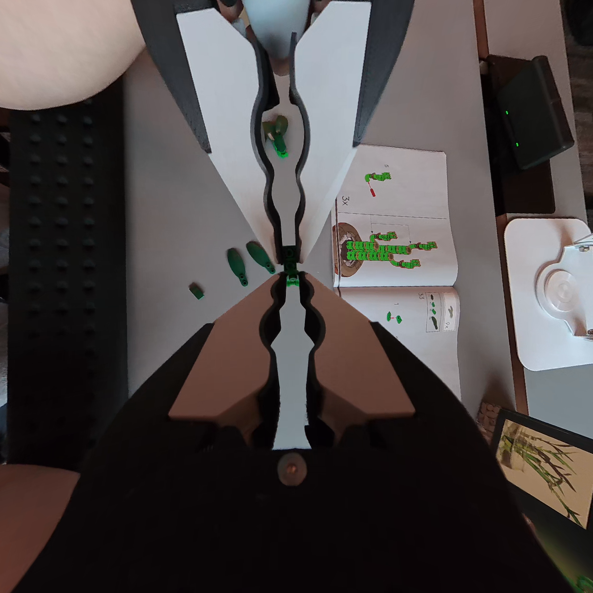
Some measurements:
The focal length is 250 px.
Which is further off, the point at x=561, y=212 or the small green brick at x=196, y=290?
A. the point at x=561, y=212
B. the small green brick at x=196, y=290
A
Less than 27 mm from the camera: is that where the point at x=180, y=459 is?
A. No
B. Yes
A
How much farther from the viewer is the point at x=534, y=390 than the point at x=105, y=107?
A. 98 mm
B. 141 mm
A
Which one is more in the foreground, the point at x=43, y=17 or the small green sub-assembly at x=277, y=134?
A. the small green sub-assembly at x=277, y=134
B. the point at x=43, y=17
B
